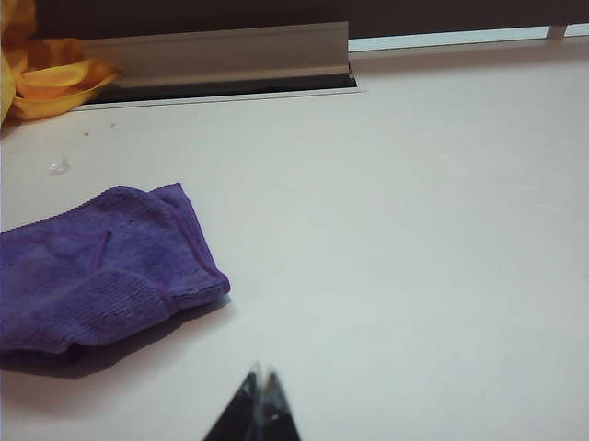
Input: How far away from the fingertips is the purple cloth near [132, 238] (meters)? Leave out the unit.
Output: 0.240
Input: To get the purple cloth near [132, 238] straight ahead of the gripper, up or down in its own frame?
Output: down
